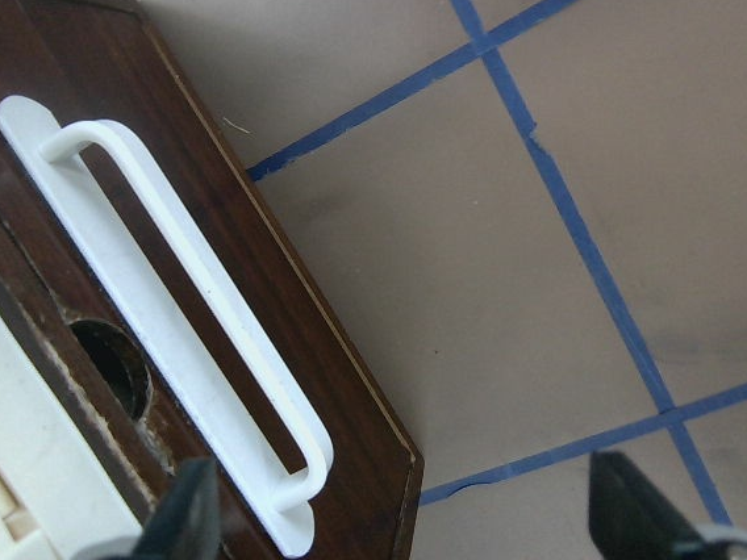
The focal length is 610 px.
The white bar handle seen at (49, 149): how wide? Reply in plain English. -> A grasp on the white bar handle seen at (49, 149) requires a jaw opening of about 39 millimetres.
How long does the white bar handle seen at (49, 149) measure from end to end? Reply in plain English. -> In the real world, the longest dimension of the white bar handle seen at (49, 149) is about 166 millimetres.
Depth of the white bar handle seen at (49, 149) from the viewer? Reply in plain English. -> In this image, the depth of the white bar handle seen at (49, 149) is roughly 221 millimetres.
